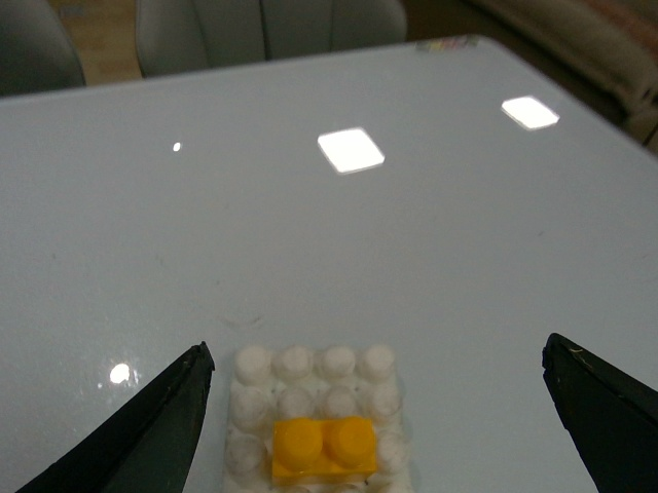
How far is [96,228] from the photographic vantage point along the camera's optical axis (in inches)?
15.18

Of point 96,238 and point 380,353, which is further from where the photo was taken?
point 96,238

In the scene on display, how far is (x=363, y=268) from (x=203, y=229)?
0.159m

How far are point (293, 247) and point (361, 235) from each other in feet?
0.231

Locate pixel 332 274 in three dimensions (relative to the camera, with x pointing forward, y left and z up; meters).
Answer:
(0.378, -0.003, -0.020)

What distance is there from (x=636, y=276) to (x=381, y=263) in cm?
27.4

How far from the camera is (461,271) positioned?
1.304 feet

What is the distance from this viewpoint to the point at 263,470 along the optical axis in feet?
0.821

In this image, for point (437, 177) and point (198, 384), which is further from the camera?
point (437, 177)

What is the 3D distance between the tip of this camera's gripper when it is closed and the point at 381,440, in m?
0.191

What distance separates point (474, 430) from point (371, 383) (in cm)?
8.9

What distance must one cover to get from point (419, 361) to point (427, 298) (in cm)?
6.3

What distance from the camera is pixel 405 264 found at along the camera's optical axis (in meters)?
0.396

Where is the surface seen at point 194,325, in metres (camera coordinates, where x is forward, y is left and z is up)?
(0.332, 0.109, -0.059)

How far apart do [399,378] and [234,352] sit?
130 millimetres

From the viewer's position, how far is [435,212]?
17.68 inches

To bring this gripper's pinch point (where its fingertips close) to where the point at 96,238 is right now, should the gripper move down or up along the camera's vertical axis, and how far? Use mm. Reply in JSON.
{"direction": "up", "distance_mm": 34}

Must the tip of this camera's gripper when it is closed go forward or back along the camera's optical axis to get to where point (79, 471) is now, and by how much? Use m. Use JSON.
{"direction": "back", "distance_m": 0.039}

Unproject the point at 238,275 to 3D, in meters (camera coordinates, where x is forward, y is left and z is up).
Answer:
(0.367, 0.081, -0.021)

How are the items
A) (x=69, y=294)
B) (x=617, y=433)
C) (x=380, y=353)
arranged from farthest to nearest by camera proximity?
1. (x=69, y=294)
2. (x=380, y=353)
3. (x=617, y=433)

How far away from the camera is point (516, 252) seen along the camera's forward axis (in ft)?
1.393

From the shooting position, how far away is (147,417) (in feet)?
0.241

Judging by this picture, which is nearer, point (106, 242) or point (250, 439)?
point (250, 439)

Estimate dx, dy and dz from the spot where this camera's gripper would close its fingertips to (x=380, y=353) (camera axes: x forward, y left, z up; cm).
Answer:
(19.9, -2.9, -5.3)

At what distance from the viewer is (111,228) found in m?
0.388

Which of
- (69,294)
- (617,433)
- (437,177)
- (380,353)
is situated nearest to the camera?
(617,433)

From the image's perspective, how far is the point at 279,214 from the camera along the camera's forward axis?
0.422 meters
